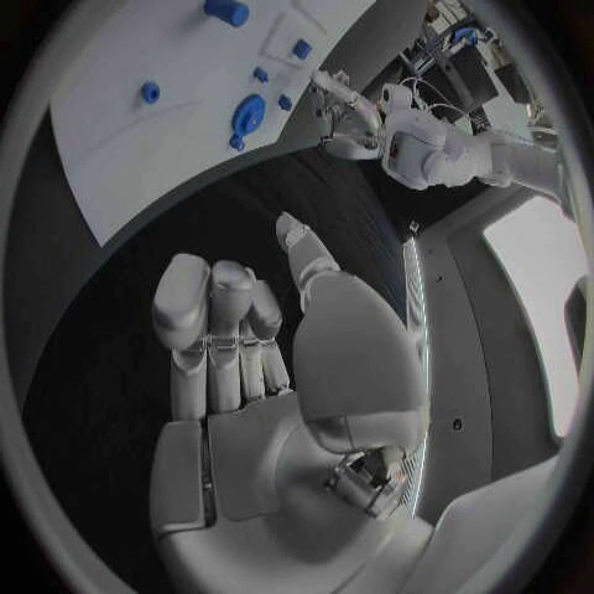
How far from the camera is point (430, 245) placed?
1878 millimetres

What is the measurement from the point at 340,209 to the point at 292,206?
0.590 m

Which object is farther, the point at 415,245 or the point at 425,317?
the point at 415,245

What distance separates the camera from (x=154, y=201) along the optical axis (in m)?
0.168

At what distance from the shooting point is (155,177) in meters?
0.144

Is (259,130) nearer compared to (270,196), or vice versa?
(259,130)

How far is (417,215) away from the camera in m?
2.133

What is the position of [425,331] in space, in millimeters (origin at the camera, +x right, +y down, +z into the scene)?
(1317, 273, 1331)

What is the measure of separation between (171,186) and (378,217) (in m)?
2.345

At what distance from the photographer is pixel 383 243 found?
1804 millimetres

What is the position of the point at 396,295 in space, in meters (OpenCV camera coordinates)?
(1.189, -0.015, 1.683)

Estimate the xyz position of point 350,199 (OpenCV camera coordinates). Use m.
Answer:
(0.618, -0.819, 1.584)

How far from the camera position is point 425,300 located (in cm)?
151.9

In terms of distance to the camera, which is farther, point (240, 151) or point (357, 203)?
point (357, 203)

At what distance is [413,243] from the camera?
2224 millimetres

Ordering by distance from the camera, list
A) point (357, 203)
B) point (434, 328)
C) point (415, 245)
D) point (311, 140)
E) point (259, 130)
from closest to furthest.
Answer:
point (259, 130)
point (311, 140)
point (434, 328)
point (357, 203)
point (415, 245)

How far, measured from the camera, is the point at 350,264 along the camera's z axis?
1.255 metres

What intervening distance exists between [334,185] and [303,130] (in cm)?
121.0

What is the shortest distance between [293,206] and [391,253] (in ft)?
5.109

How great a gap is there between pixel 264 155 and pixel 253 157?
0.048 metres

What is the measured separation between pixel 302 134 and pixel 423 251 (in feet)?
7.907

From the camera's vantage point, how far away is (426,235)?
6.719 feet

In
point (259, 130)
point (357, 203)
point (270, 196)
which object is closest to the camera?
point (259, 130)
